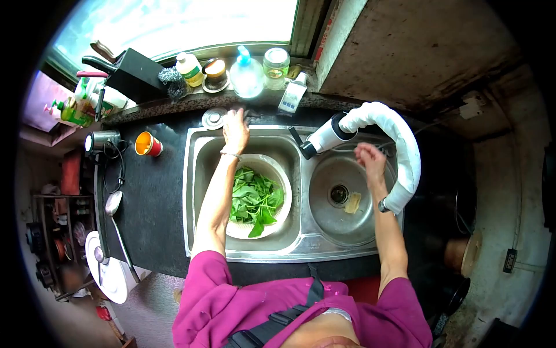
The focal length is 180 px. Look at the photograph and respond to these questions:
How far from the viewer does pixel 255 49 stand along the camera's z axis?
0.41 metres

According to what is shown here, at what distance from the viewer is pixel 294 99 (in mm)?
449

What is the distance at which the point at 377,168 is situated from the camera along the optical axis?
396 mm

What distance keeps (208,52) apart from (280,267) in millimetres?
677

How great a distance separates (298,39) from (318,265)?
63.7cm

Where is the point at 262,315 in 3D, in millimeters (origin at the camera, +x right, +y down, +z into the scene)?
(-35, 187, 204)

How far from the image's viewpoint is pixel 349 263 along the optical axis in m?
0.52

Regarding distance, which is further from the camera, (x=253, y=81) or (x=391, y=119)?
(x=253, y=81)

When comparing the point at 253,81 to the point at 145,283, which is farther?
the point at 145,283

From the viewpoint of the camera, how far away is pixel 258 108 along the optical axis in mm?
516

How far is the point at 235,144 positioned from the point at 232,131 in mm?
40

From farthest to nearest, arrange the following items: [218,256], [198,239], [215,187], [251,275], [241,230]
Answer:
[241,230]
[251,275]
[215,187]
[198,239]
[218,256]

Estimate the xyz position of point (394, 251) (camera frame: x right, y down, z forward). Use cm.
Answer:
(25.5, 15.6, 34.2)

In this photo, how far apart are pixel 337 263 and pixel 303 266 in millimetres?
110

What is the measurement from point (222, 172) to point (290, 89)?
0.29m

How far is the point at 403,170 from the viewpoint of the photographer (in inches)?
7.68

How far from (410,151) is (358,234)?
501 millimetres

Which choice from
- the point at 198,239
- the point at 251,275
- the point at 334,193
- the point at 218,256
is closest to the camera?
the point at 218,256

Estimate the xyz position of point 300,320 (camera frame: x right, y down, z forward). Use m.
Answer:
(0.019, 0.180, 0.187)

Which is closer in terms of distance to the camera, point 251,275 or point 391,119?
point 391,119

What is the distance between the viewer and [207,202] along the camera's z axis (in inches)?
13.90

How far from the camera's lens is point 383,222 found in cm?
38.4

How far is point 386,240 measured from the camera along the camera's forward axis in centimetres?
36.7
